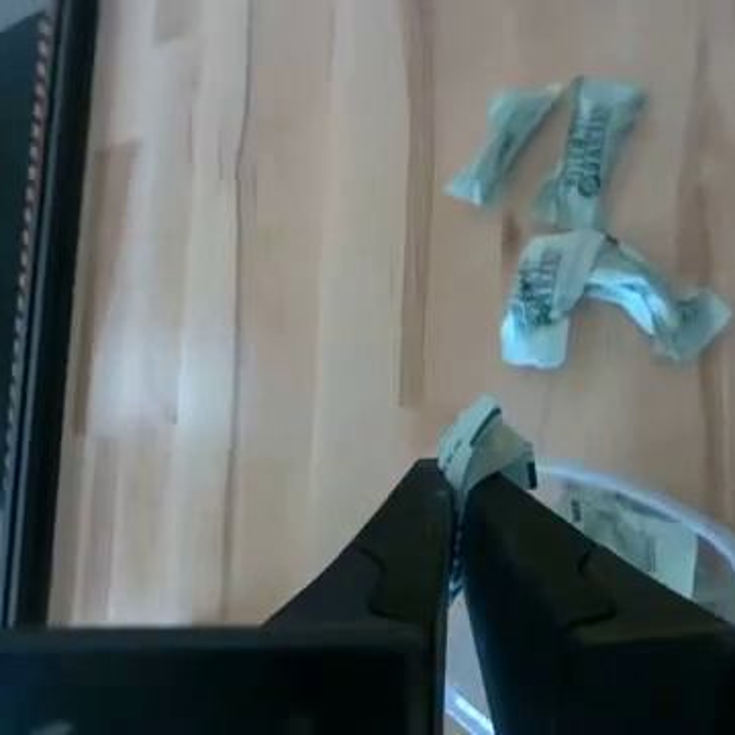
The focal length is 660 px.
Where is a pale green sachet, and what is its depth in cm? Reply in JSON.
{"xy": [607, 101], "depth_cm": 23.7}
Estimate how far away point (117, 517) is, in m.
0.359
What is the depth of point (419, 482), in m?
0.096
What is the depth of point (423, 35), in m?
0.288
